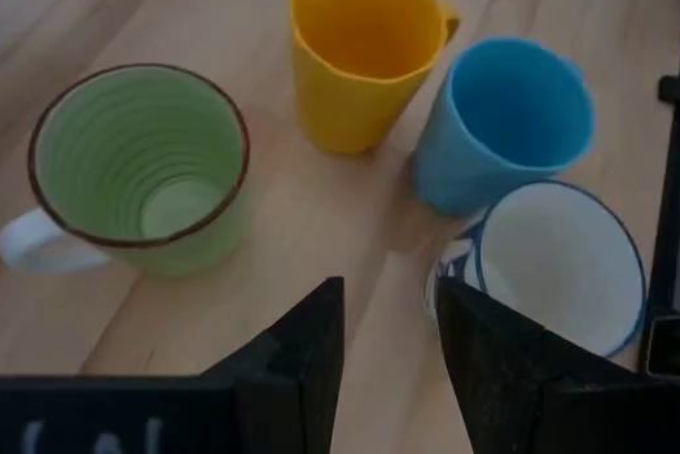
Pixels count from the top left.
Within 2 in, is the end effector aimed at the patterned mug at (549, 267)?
No
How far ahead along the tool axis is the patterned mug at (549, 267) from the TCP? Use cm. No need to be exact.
The patterned mug at (549, 267): 9 cm.
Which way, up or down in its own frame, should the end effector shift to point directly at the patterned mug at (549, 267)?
You'd move down.
